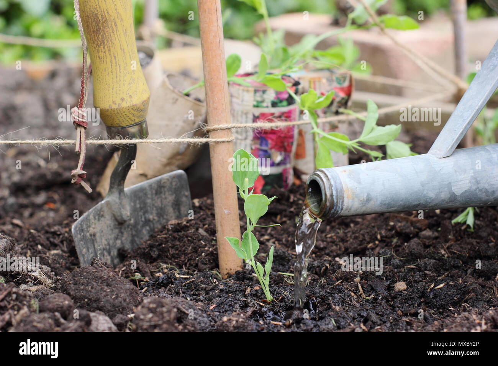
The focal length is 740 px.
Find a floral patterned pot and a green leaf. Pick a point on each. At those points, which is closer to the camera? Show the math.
Floral patterned pot: at (266, 139), depth: about 67.1 cm
Green leaf: at (382, 135), depth: about 57.2 cm
Compare the depths: 57.2 < 67.1
Closer to the camera: green leaf
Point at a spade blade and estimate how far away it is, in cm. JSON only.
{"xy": [140, 221], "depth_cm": 62.8}
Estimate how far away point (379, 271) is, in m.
0.566
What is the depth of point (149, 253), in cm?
60.1
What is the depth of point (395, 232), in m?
0.623
